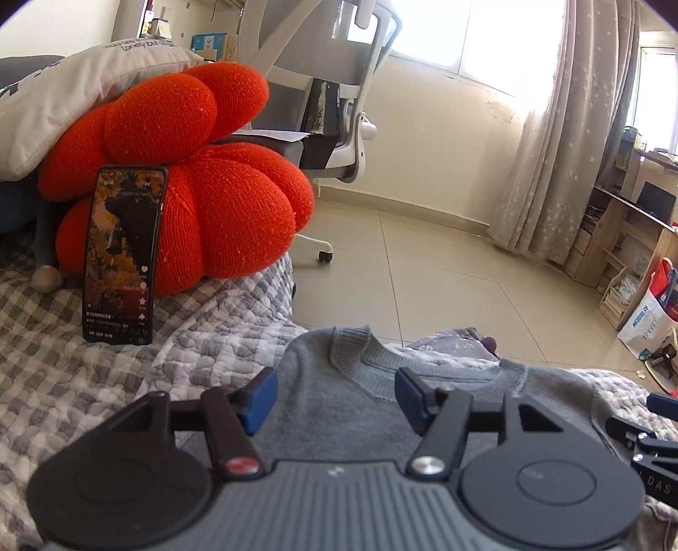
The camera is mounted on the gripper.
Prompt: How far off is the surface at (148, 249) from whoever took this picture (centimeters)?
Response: approximately 23.4 centimeters

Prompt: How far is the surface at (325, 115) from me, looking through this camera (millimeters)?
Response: approximately 752 millimeters

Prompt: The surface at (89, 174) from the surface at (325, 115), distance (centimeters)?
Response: approximately 66.9 centimeters

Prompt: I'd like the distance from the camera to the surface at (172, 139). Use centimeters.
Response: approximately 26.2 centimeters

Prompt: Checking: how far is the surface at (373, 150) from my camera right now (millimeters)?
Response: approximately 1863 millimeters

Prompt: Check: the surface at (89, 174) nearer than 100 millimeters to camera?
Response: no

